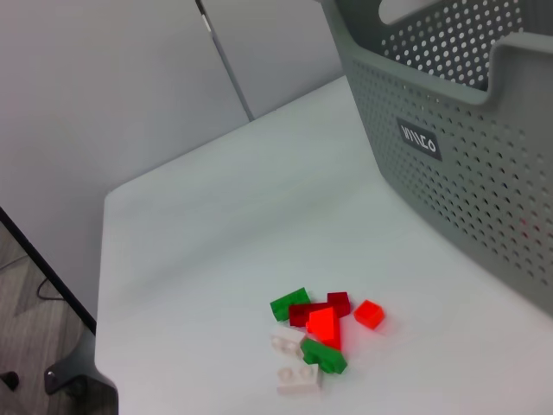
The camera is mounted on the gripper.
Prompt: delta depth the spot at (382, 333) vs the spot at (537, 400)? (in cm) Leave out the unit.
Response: 8.1

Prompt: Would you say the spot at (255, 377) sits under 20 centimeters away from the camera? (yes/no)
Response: No.

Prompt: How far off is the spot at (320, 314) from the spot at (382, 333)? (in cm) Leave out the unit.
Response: 4.7

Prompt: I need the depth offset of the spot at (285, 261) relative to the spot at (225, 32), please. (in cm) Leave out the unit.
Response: -25.4

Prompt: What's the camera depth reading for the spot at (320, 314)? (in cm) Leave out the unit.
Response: 39.5

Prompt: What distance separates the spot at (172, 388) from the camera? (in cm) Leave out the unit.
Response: 41.5

